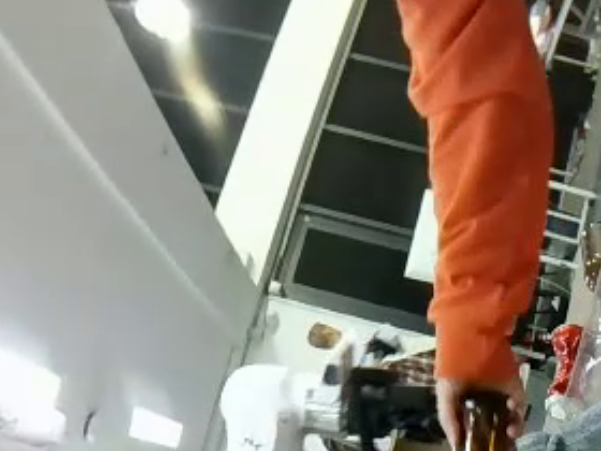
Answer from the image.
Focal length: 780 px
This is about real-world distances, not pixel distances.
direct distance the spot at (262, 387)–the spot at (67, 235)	238.0 centimetres
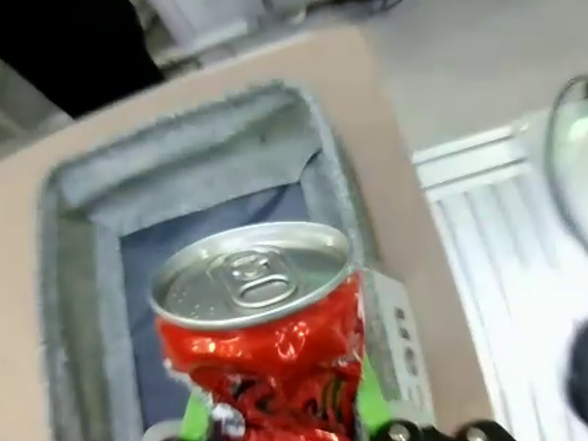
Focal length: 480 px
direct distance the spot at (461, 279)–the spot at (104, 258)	34.1 centimetres
